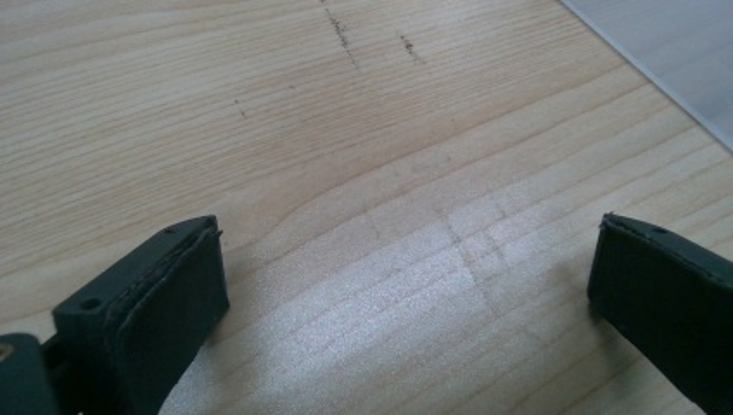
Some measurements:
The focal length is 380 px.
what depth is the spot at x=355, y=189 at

Maybe 110 millimetres.

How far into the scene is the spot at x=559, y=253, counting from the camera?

I'd estimate 101 millimetres.

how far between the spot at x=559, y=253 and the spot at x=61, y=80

Straight line: 171 millimetres.

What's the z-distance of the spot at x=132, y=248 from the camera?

Roughly 102 millimetres from the viewpoint.

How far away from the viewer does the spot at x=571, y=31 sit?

Its depth is about 138 millimetres.

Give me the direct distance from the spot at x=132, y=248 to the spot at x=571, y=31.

It's about 163 millimetres.

